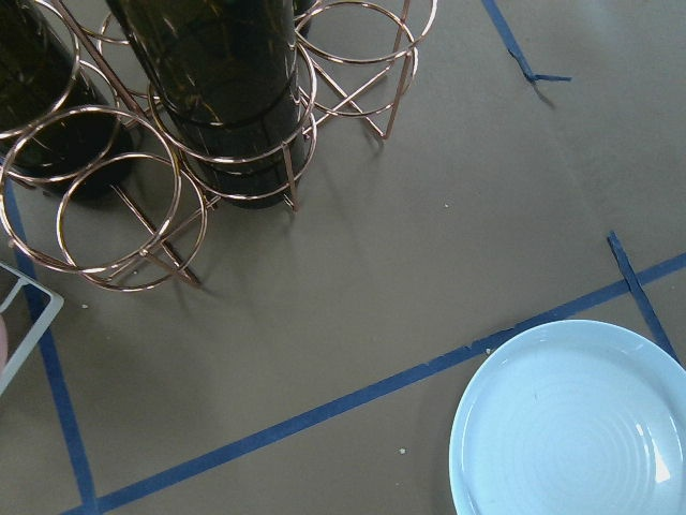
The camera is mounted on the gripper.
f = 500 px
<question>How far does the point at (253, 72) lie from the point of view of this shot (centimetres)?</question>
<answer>Somewhere near 21.2 centimetres.</answer>
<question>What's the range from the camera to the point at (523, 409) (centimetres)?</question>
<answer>Around 33.9 centimetres.</answer>
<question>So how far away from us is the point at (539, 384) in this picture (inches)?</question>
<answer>Looks like 13.5 inches.</answer>
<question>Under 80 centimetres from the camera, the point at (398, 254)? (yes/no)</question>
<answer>Yes</answer>
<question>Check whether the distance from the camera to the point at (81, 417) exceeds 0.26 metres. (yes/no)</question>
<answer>Yes</answer>
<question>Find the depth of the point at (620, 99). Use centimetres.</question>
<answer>About 39.8 centimetres.</answer>
